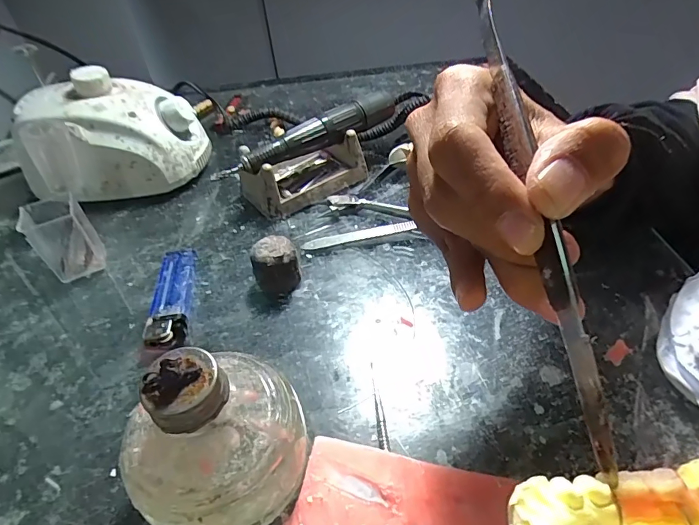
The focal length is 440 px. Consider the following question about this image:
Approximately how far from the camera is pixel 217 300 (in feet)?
0.98

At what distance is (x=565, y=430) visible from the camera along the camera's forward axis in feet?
0.71

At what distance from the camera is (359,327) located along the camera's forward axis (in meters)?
0.27

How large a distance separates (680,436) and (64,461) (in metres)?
0.30

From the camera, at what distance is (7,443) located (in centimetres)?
23.4

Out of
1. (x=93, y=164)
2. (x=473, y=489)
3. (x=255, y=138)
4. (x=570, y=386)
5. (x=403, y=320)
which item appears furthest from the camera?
(x=255, y=138)

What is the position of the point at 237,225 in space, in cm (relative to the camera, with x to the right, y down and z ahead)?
(-9.1, -3.0, 35.8)

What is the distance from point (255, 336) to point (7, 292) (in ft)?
0.65

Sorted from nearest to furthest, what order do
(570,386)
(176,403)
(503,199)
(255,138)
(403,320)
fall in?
(503,199)
(176,403)
(570,386)
(403,320)
(255,138)

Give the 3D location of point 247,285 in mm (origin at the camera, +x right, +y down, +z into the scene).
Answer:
(-71, 16, 306)

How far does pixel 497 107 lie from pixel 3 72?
0.64 metres

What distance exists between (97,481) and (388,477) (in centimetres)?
14.2

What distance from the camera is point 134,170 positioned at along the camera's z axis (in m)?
0.37

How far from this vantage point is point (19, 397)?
9.98 inches

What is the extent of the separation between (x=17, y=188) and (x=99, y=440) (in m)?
0.36

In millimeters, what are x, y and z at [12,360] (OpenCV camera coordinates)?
(-209, 61, 273)

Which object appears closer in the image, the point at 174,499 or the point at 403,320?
the point at 174,499

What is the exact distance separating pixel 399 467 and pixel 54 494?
0.546 feet

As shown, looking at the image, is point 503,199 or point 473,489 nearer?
point 503,199

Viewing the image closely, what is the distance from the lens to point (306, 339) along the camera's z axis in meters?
0.27

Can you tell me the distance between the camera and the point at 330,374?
25.0 centimetres

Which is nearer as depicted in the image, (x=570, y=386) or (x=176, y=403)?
(x=176, y=403)

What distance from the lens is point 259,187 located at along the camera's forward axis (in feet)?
1.17
